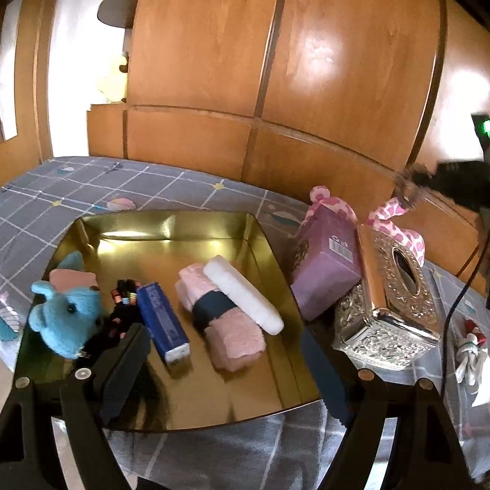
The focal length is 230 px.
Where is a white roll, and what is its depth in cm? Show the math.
Position in the image: (244, 294)
Endpoints: (208, 261), (281, 330)
Size in the image = √((281 − 208)² + (330 − 261)²) = 100 px
Actual size ≈ 9.7 cm
Distance = focal length × actual size ÷ size in the image = 230 × 9.7 ÷ 100 = 22.3 cm
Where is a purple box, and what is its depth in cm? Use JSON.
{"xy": [327, 271], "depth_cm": 22.3}
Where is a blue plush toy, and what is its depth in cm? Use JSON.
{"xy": [67, 313], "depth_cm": 16.5}
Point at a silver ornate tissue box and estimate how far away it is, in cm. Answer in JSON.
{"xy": [391, 302], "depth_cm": 17.7}
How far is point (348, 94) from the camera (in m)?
0.342
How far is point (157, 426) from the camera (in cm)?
16.7
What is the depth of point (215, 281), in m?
0.217
